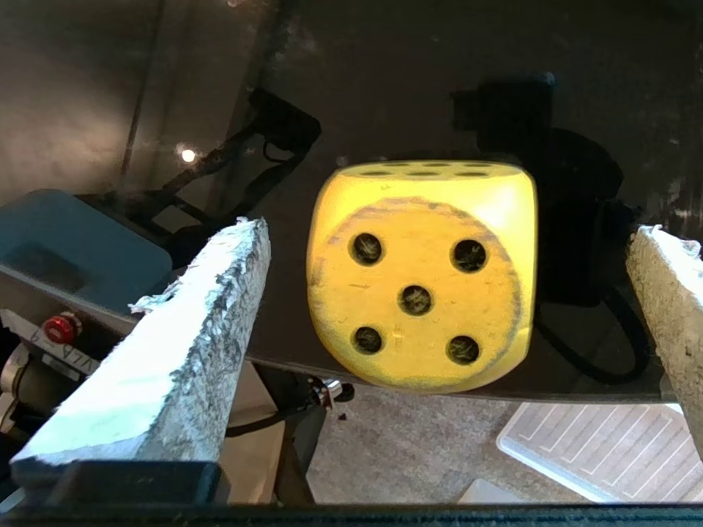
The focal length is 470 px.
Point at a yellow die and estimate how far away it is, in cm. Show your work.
Location: (421, 260)
Edges: (307, 277), (534, 277)
Apparent span = 534 - 307 = 227 px
Real span ≈ 5.5 cm
Distance = focal length * real span / apparent span = 470 * 5.5 / 227 = 11.4 cm
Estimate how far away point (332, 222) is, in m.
0.112
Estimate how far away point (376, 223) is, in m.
0.109
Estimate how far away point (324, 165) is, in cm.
16.0
